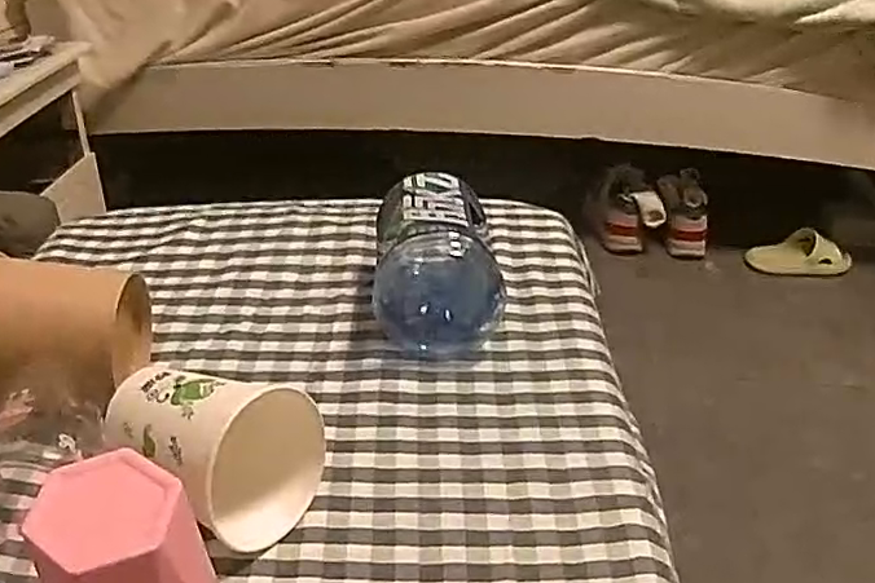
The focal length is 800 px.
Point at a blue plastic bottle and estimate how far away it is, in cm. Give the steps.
Pixel: (434, 282)
Edges: (378, 265), (497, 265)
Size in pixels = 497 - 378 = 119 px
True size ≈ 6.4 cm
Distance from the camera = focal length * true size / size in pixels = 800 * 6.4 / 119 = 43.0 cm
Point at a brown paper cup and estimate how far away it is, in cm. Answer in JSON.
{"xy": [25, 317], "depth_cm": 36.6}
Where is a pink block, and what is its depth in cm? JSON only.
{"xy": [110, 533], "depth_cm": 22.4}
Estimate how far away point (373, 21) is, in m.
1.34
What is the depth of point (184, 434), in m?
0.31
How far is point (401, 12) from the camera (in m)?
1.32
